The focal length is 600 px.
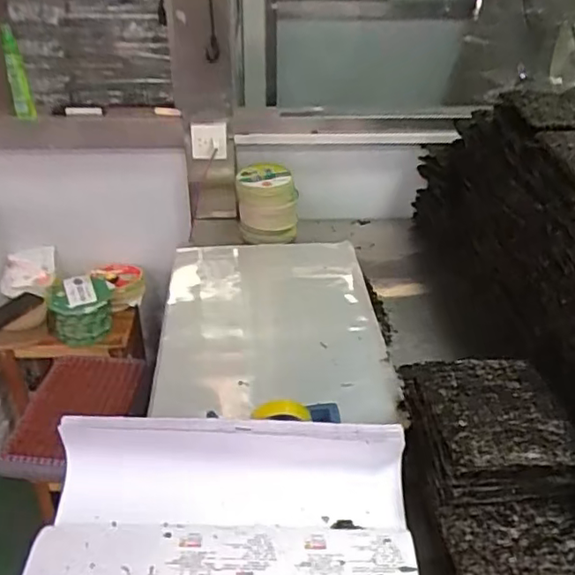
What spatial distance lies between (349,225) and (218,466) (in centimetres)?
90.8

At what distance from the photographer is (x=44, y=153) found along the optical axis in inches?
63.05

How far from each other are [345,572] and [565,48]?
2120 millimetres

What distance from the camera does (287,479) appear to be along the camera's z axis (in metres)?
0.836

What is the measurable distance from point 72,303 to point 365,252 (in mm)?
748

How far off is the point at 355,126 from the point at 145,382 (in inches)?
33.02

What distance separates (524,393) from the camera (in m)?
0.839

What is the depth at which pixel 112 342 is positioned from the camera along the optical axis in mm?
1509

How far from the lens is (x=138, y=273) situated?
1.701 m

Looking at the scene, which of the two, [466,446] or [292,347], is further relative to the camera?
[292,347]

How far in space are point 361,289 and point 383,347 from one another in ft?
1.154

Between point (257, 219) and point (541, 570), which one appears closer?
point (541, 570)

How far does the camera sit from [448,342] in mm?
1541

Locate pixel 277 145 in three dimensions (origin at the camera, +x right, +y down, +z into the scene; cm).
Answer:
(-2.7, -37.2, 157.7)

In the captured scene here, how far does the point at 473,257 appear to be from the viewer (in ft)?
4.602

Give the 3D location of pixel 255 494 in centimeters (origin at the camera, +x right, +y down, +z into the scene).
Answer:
(-4.5, 28.7, 83.1)

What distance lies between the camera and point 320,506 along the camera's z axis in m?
0.822

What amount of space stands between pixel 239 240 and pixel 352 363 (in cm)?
55.8

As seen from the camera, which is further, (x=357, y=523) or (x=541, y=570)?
(x=357, y=523)

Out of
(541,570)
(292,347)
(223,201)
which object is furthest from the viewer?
(223,201)

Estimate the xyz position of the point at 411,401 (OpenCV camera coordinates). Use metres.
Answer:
(0.188, 0.173, 0.911)

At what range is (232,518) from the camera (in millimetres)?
826

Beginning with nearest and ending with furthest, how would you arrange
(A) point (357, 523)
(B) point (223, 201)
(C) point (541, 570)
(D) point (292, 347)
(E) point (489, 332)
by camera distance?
(C) point (541, 570) < (A) point (357, 523) < (D) point (292, 347) < (E) point (489, 332) < (B) point (223, 201)
